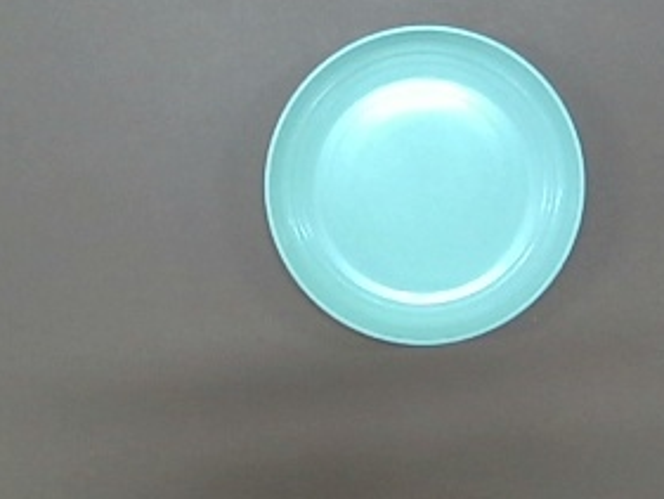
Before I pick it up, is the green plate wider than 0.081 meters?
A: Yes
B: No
A
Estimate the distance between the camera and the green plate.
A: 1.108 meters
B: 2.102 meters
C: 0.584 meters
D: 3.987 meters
C
